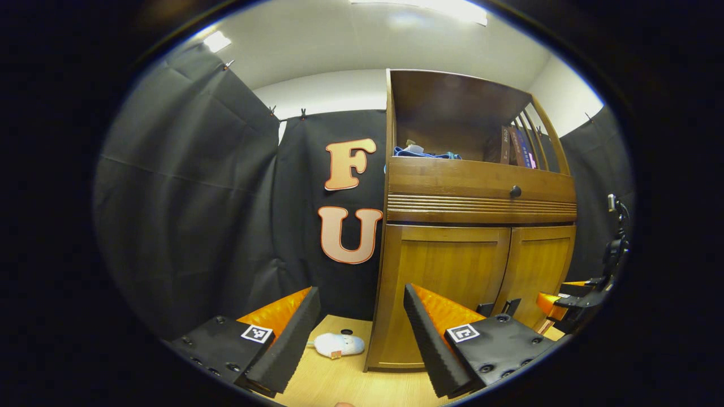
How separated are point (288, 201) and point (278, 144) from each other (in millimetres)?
438

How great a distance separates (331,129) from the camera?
967mm

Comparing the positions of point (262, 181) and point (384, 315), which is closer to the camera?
point (384, 315)

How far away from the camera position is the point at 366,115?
94.2 cm

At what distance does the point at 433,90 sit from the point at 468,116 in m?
0.230

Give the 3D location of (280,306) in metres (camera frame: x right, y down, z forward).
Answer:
(-0.056, 0.079, 0.097)

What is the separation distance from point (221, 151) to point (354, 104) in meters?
0.882

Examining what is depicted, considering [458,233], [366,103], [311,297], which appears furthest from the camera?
[366,103]

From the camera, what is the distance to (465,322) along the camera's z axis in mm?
71

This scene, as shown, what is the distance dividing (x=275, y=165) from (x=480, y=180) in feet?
3.267

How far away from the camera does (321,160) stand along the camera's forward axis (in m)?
0.936

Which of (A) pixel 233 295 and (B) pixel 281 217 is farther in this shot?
(B) pixel 281 217

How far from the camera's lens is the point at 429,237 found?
32.9 centimetres

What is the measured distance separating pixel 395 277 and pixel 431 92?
0.715 meters

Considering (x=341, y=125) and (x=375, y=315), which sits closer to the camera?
(x=375, y=315)

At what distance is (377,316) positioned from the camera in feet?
1.112

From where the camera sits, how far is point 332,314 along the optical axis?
860mm

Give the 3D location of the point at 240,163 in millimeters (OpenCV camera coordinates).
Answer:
(-565, -226, 682)

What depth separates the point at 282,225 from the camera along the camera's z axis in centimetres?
90.1

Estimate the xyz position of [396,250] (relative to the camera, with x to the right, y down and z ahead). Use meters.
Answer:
(0.067, 0.100, 0.341)

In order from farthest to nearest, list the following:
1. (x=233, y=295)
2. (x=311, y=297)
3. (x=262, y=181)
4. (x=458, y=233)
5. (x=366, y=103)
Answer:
(x=366, y=103), (x=262, y=181), (x=233, y=295), (x=458, y=233), (x=311, y=297)

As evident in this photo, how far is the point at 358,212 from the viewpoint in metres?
0.854

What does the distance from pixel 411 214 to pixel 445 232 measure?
0.079 m
